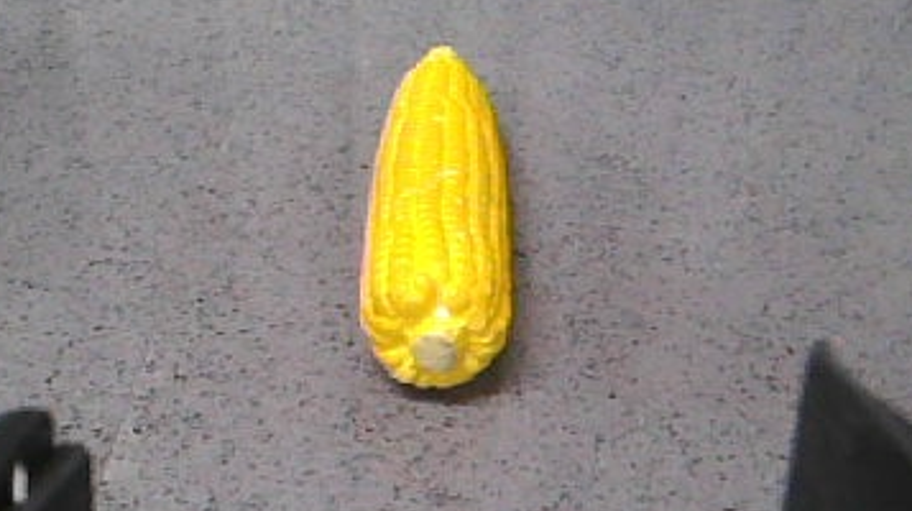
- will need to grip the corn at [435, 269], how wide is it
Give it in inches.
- 1.9 in or so.
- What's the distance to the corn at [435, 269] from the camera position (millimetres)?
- Roughly 386 mm.
